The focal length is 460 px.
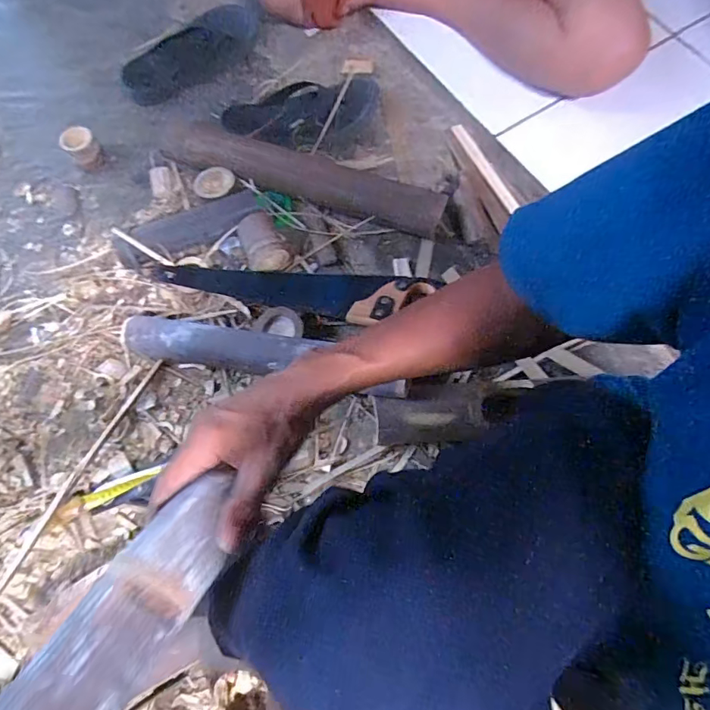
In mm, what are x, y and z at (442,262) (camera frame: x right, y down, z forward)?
(135, -144, 742)

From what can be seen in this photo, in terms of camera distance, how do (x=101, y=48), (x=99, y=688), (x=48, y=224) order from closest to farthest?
(x=99, y=688)
(x=48, y=224)
(x=101, y=48)

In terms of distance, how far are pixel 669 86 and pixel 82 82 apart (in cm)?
102.0

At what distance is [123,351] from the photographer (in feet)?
2.267

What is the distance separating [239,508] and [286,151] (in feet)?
2.041

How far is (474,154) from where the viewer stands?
78.1cm

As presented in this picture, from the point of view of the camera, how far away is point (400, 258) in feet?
2.462

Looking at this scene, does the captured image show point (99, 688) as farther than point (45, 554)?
No

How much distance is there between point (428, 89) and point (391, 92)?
0.065 meters

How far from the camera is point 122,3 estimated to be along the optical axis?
0.926 m

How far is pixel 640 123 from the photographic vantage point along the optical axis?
0.814 metres

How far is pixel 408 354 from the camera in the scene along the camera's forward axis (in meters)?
0.372

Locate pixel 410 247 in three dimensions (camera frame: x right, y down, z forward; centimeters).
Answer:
(8.5, -17.1, 75.0)

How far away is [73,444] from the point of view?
65.1 centimetres

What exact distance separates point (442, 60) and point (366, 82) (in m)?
0.135

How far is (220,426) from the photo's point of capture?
328mm

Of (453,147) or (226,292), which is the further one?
(453,147)

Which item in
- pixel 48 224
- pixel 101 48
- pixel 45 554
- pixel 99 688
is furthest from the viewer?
pixel 101 48

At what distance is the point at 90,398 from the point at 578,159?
3.018ft

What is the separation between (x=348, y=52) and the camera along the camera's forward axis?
2.815 ft

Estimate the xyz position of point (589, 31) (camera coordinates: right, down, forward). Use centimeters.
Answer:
(37.5, -52.3, 79.4)

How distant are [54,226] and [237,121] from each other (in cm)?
36.7
